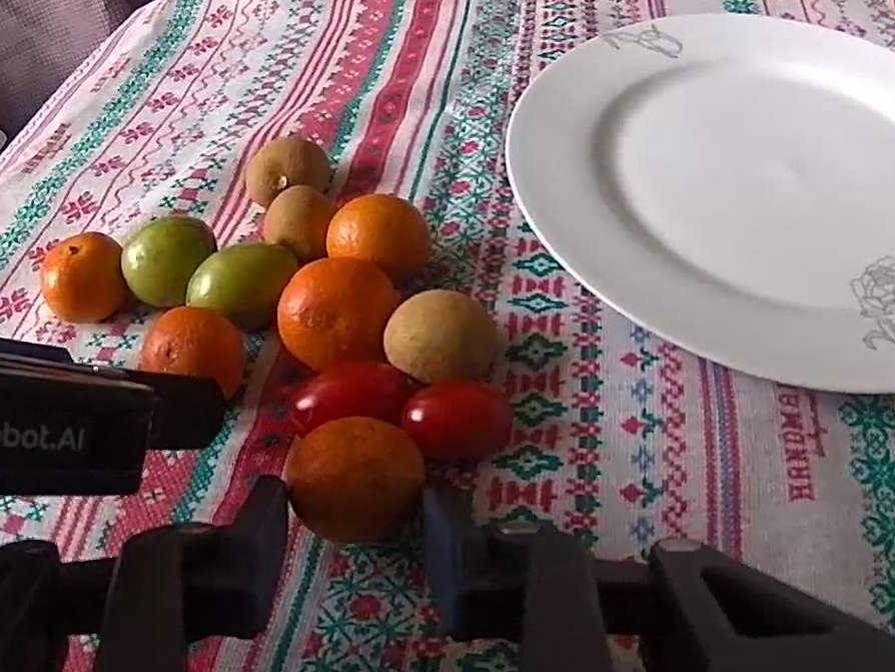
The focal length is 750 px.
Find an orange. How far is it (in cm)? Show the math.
Pixel: (335, 308)
Endpoints: (317, 370), (352, 258)
Size in the image = sqrt((352 - 317)^2 + (370 - 258)^2) = 117 px
Actual size ≈ 3.2 cm
Depth = focal length * actual size / size in the image = 750 * 3.2 / 117 = 20.5 cm
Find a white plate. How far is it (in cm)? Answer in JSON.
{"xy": [780, 195], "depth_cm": 21.9}
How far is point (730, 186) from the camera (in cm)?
22.7
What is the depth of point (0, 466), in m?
0.099
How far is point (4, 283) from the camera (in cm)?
28.3
